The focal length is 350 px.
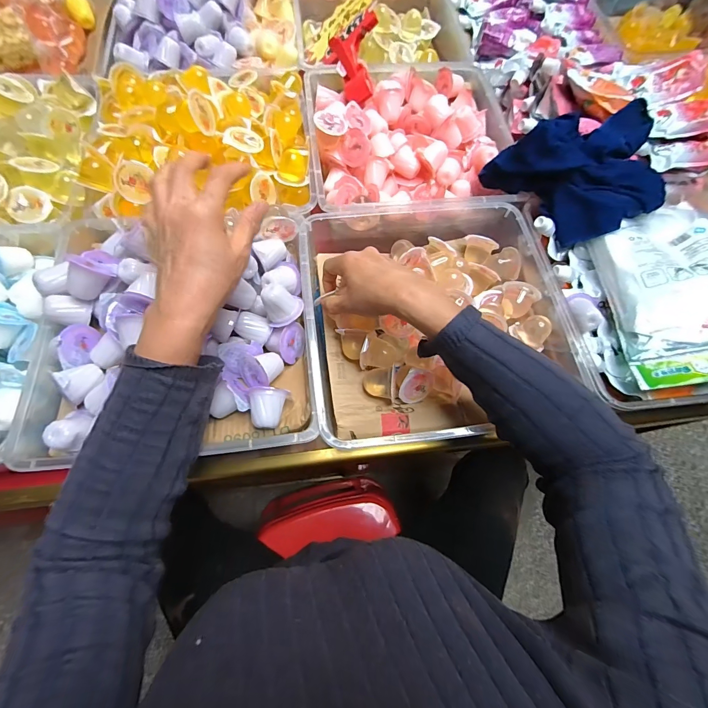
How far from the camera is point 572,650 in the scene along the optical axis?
0.205 m

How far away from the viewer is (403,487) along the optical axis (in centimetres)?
108.6

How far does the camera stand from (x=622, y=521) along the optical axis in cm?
24.7

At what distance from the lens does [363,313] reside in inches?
14.57

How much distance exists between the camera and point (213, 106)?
0.462 metres

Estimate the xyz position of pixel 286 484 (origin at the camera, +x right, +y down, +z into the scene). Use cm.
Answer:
(-20.6, 39.8, 106.7)

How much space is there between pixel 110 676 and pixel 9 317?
1.234 ft

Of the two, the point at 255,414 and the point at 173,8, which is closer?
the point at 255,414

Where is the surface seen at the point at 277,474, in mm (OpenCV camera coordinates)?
(-235, 371, 1073)

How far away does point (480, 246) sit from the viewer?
50.4 cm

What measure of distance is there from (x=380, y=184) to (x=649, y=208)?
34.7 cm

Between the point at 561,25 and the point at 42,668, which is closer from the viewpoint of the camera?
the point at 42,668

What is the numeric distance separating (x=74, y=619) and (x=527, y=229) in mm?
595

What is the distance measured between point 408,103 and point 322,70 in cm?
14.9

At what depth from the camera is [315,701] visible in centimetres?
19.6

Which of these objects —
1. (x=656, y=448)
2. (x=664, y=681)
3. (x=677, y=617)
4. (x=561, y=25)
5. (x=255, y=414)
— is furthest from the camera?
(x=656, y=448)

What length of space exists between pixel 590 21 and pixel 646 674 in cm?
102.4

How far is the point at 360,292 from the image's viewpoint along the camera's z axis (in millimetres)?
361

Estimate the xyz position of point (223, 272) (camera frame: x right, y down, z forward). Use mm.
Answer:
(-109, -68, 292)

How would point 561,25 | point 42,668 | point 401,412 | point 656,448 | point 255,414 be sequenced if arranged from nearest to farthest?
point 42,668, point 255,414, point 401,412, point 561,25, point 656,448

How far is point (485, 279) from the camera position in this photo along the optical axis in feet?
1.650

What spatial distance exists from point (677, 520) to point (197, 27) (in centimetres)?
88.2

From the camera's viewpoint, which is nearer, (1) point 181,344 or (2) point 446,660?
(2) point 446,660
